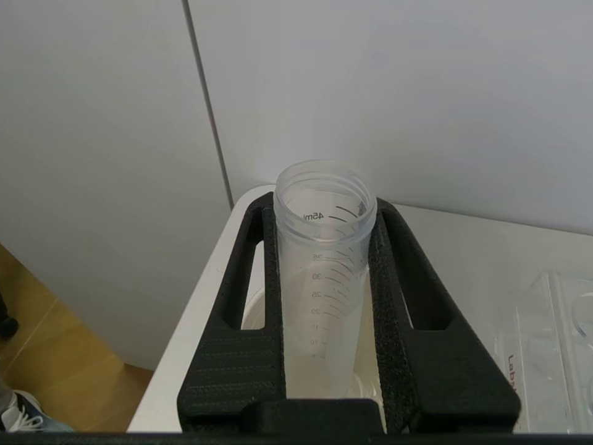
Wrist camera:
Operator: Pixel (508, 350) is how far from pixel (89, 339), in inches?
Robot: About 49 inches apart.
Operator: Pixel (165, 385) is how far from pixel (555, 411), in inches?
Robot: About 8 inches apart.
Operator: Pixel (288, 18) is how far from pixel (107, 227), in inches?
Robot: About 15 inches apart.
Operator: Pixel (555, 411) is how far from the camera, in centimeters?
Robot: Somewhere near 20 centimeters.
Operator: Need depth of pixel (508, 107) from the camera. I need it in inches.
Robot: I'd say 10 inches.
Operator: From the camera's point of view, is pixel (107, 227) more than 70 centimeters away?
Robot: no
